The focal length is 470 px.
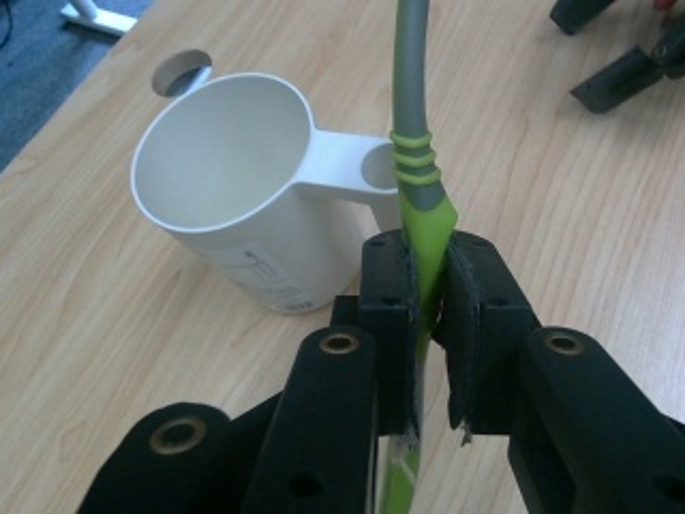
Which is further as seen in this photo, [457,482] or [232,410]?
[232,410]

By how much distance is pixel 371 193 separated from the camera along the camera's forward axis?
15.5 cm

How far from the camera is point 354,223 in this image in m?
0.224

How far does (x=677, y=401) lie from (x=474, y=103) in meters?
0.196

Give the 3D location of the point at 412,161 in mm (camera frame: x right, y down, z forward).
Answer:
(14, -19, 94)

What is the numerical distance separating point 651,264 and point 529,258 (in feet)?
0.189

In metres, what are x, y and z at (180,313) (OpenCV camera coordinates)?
(-0.090, 0.032, 0.270)

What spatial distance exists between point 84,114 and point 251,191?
21.3 centimetres

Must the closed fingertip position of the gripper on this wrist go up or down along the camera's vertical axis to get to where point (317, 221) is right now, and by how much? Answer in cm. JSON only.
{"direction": "up", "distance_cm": 2.2}

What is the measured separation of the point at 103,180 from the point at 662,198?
34.8 centimetres

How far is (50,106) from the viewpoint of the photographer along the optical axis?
144.0 centimetres

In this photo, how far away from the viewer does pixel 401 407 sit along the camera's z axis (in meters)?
0.083

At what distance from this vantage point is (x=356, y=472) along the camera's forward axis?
0.050 metres

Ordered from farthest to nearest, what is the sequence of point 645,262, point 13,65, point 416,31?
point 13,65, point 645,262, point 416,31

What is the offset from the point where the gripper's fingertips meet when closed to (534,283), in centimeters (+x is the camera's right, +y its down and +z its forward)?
(7.7, 0.6, 11.3)

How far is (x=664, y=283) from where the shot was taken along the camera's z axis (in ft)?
0.685

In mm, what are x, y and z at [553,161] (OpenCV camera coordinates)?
(119, -54, 253)

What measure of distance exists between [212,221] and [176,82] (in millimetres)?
209

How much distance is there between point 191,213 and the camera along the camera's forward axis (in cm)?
21.7

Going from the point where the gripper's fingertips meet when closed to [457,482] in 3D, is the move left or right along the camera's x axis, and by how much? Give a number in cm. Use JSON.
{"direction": "right", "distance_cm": 3.0}

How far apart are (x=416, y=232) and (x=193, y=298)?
201 mm

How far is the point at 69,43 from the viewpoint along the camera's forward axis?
1.568 metres

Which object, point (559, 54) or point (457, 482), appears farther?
point (559, 54)

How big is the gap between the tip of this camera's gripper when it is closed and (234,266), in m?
0.102

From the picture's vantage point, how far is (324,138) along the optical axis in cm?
16.9

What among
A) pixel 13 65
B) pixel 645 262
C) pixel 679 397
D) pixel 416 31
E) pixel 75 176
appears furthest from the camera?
pixel 13 65

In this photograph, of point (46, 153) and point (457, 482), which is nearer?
point (457, 482)
